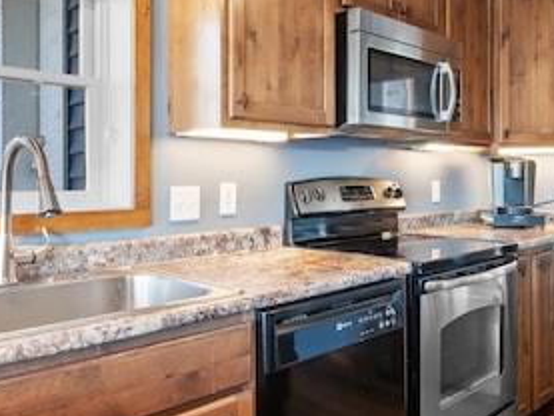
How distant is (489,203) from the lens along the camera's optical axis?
3.73 metres

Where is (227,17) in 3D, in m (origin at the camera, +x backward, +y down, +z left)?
(-1.80, -0.62, 0.16)

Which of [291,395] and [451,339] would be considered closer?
[291,395]

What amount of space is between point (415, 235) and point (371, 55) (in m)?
1.05

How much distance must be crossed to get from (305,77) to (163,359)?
119 centimetres

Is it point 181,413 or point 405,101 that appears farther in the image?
point 405,101

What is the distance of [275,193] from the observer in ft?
7.66

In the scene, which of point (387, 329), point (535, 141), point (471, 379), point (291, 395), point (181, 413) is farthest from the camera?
point (535, 141)

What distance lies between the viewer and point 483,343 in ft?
7.50

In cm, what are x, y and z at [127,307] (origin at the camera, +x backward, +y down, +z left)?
(-173, 29, 45)

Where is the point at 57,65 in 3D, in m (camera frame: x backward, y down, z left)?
(-1.85, -0.47, 0.72)

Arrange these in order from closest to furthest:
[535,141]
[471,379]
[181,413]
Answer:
[181,413]
[471,379]
[535,141]

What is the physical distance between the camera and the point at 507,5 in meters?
3.18

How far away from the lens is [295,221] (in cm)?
233

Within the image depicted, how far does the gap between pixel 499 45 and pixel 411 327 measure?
1989mm

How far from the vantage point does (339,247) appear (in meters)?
2.43

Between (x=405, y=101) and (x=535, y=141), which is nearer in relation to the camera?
(x=405, y=101)

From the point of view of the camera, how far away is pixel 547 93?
10.5ft

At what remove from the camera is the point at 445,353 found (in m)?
2.07

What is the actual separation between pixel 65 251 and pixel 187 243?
0.44m

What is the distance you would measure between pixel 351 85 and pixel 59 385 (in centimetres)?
150

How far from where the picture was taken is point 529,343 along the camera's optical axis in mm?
2765

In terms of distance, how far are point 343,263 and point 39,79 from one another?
3.74ft
